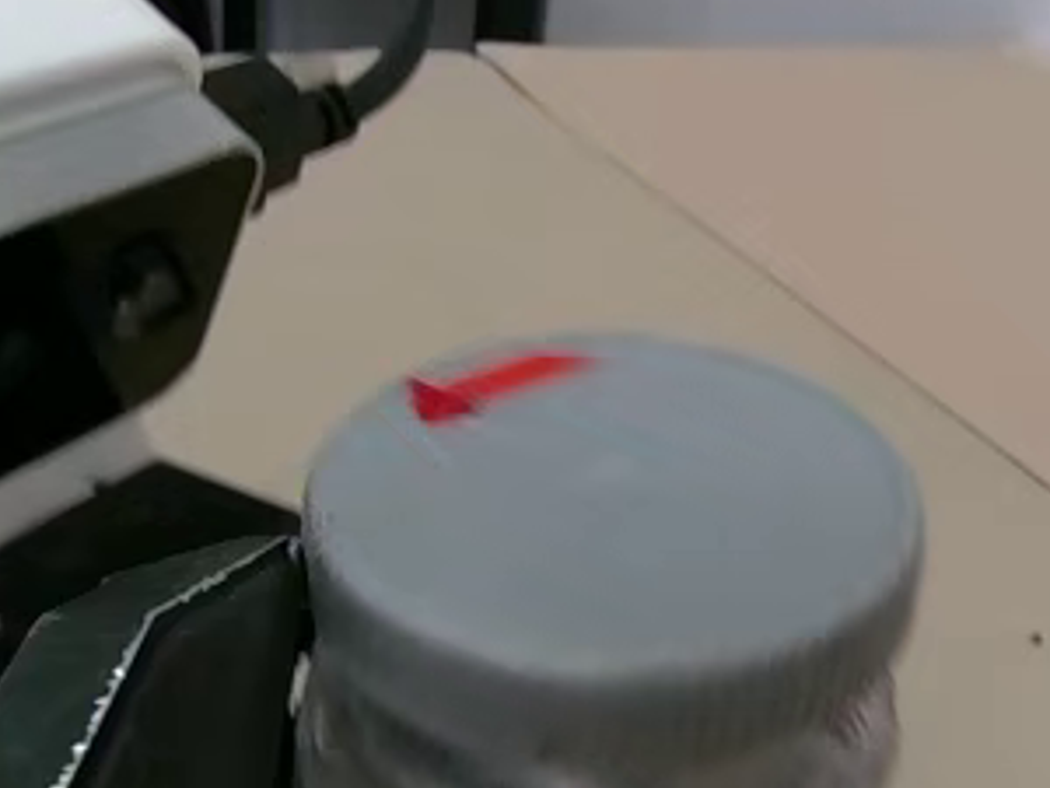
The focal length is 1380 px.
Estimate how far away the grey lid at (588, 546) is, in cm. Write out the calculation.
True size ≈ 4.7 cm
Edges: (309, 546), (918, 546)
Apparent size = 918 − 309 = 609 px
Distance from the camera = focal length × true size / apparent size = 1380 × 4.7 / 609 = 10.7 cm
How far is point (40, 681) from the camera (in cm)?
7.1
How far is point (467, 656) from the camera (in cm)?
9.2
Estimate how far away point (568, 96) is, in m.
0.66
